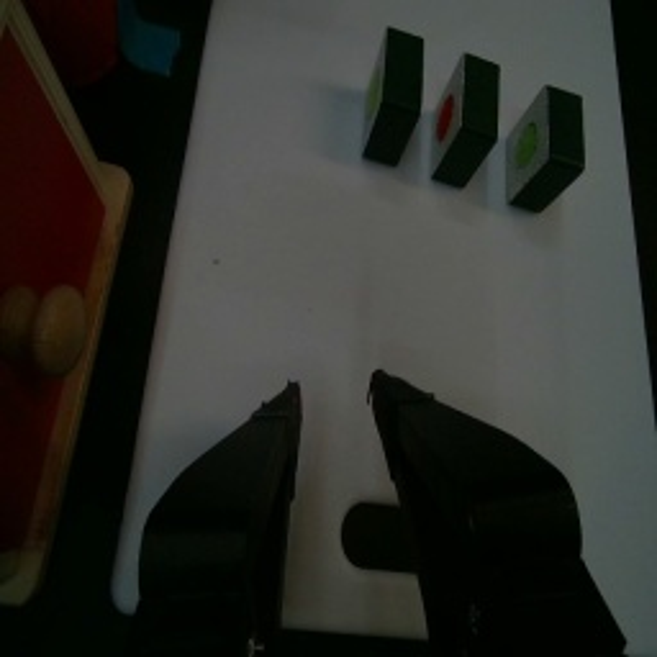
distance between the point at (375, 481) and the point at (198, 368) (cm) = 9
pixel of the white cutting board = (388, 283)
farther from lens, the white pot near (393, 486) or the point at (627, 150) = Not visible.
